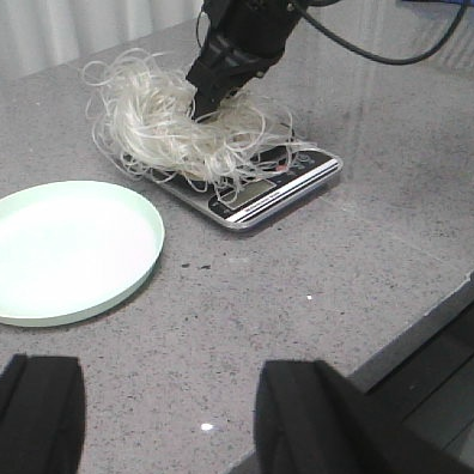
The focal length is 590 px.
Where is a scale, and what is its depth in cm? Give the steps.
Location: (314, 168)
Edges: (193, 207), (338, 176)
Span in pixels = sqrt((338 - 193)^2 + (207 - 176)^2) = 148 px
Real span ≈ 14.3 cm
Distance = focal length * real span / span in pixels = 590 * 14.3 / 148 = 57.0 cm
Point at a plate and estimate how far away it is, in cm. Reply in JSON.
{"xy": [56, 251], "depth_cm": 50.5}
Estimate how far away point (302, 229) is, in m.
0.514
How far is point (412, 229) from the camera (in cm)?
50.3
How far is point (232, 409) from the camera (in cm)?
37.6
